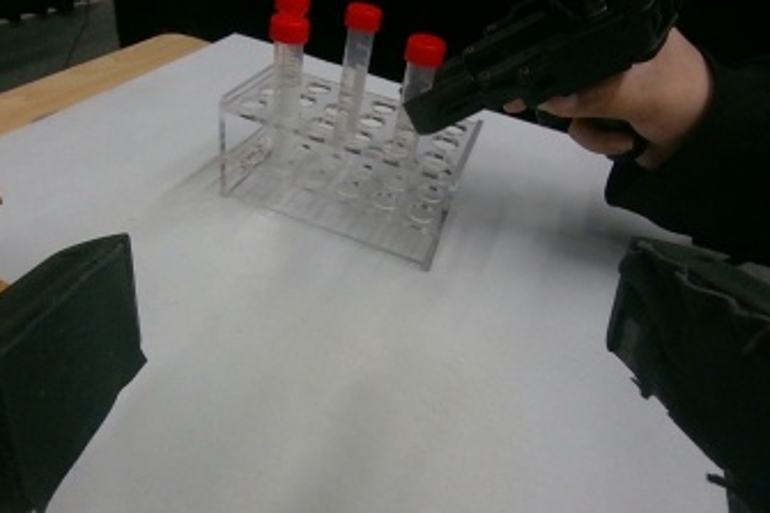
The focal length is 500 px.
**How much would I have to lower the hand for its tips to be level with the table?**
The drop is 137 millimetres.

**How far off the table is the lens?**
It's 215 millimetres up.

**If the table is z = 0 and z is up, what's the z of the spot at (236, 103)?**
It's 70 millimetres up.

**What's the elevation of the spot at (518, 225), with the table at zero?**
Its height is 0 millimetres.

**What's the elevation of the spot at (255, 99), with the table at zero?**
Its height is 68 millimetres.

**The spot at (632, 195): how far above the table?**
Its height is 52 millimetres.

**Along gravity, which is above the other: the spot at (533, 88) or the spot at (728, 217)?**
It's the spot at (533, 88).

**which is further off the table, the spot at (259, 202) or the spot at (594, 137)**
The spot at (594, 137) is higher.

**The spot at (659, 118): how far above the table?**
It's 108 millimetres up.

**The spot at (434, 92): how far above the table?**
It's 102 millimetres up.

